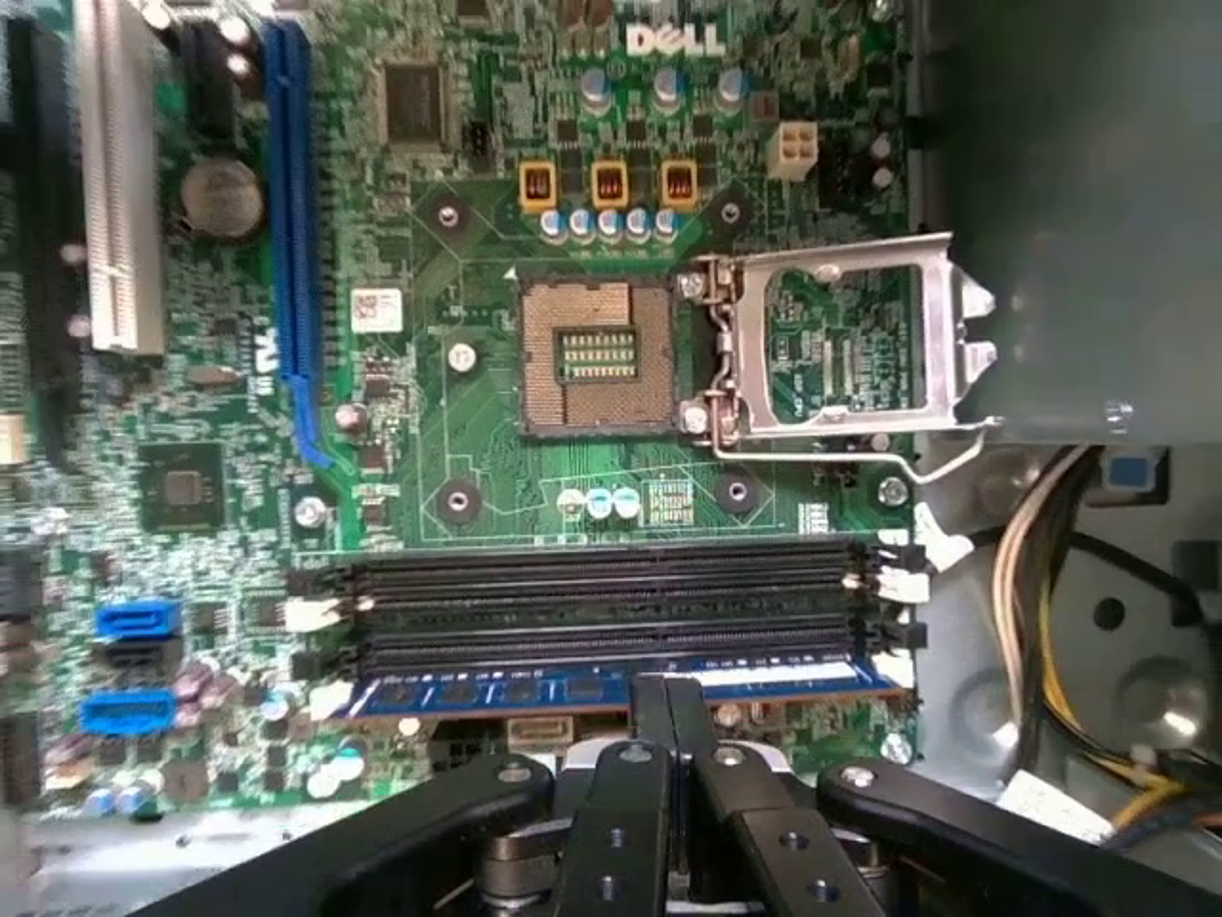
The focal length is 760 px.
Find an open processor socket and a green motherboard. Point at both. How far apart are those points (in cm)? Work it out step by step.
Open processor socket: pixel (596, 354), depth ≈ 20.0 cm
Green motherboard: pixel (442, 440), depth ≈ 19.9 cm
Gap across the image ≈ 4.7 cm
Depth gap = 20.0 - 19.9 = 0.1 cm
Distance = √(gap across the image² + depth gap²) = √(4.7² + 0.1²) = 4.7 cm
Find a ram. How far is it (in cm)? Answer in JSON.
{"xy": [495, 688], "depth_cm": 18.9}
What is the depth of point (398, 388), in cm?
19.8
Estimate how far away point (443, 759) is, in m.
0.198
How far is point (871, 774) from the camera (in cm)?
10.9
